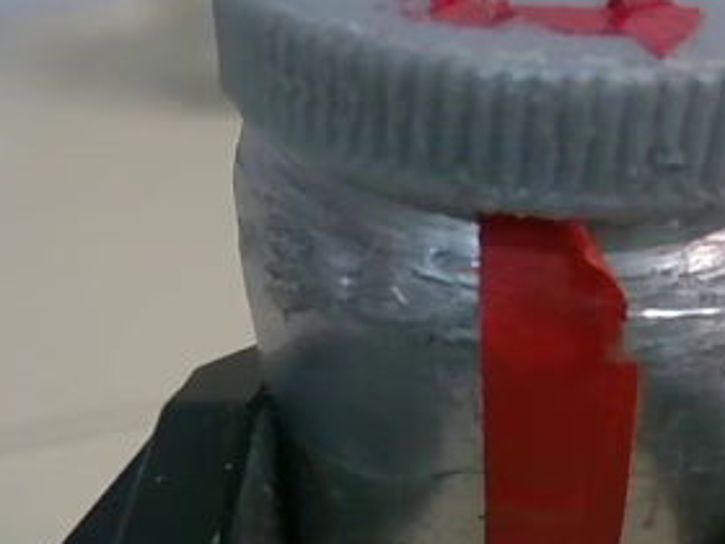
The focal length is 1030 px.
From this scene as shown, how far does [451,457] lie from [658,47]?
2.8 cm

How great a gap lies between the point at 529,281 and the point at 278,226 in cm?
1.8

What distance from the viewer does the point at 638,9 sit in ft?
0.201

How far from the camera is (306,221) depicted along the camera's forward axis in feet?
0.215

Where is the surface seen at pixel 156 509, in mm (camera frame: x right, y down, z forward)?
(-14, 16, 69)

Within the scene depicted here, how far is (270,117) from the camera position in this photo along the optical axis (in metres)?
0.064

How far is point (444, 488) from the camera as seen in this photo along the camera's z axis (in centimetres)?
6.6

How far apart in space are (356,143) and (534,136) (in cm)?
1.0

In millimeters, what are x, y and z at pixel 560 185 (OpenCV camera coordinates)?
(11, -5, 56)

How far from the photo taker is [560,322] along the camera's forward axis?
0.196ft

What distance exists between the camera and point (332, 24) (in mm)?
59

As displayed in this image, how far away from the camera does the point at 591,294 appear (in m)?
0.059

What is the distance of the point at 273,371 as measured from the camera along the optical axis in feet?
0.245

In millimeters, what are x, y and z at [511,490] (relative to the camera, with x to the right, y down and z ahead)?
(10, 14, 64)

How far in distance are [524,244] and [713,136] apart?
12mm

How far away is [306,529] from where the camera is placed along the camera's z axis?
0.080m
